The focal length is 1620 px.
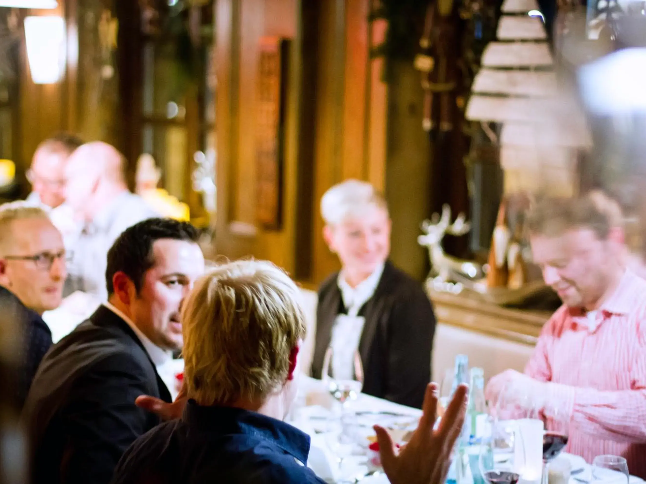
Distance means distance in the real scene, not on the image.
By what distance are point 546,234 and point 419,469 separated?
282 centimetres

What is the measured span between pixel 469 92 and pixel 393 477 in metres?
5.27

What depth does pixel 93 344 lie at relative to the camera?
381 centimetres

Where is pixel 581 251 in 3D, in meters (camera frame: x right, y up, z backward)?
(0.81, -0.03, -5.08)

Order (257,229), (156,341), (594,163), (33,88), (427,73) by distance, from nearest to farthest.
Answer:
(156,341)
(594,163)
(427,73)
(257,229)
(33,88)

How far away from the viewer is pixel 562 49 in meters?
6.75

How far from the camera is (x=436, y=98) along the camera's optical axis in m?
7.97

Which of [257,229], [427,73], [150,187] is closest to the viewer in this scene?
[427,73]

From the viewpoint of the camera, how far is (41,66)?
13530 mm

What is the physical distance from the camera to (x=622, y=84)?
6247 mm

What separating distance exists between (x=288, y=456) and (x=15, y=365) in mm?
1133

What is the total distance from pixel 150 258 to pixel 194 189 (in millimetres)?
8292

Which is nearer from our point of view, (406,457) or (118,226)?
(406,457)

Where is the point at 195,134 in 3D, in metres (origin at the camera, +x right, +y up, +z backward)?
(-0.97, 0.82, -12.31)

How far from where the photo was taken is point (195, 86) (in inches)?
476

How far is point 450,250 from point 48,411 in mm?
4870

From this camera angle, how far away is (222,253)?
10.7m

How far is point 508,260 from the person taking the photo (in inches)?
292

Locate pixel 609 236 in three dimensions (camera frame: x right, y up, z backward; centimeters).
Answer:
(90, 2, -511)

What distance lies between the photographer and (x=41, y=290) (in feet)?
18.5

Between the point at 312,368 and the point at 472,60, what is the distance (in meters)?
1.80

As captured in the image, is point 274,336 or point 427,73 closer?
point 274,336

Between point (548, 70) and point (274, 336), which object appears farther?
point (548, 70)
